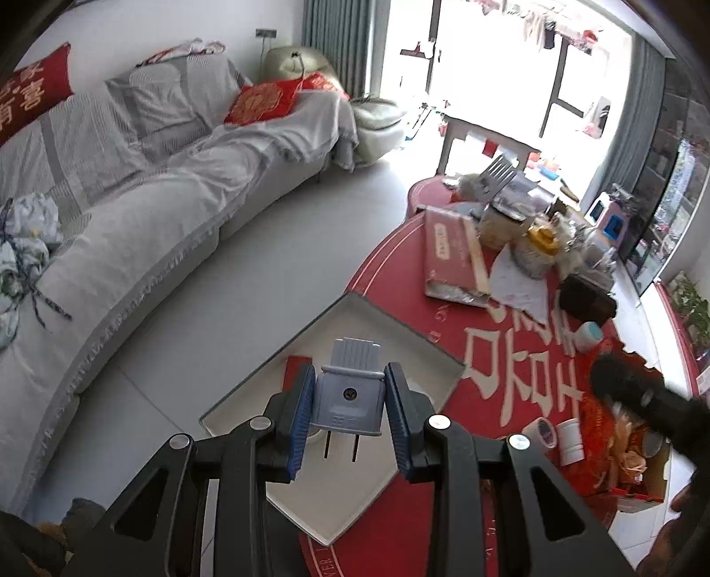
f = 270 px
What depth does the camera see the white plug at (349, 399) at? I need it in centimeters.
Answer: 10 centimeters.
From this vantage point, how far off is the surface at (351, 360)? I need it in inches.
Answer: 4 inches.
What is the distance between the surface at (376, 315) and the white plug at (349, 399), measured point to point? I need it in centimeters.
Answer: 31 centimeters.
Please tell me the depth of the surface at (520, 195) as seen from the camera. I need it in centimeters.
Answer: 66 centimeters.
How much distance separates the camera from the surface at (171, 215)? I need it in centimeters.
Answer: 67 centimeters.
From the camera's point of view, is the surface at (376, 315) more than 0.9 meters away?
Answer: No.
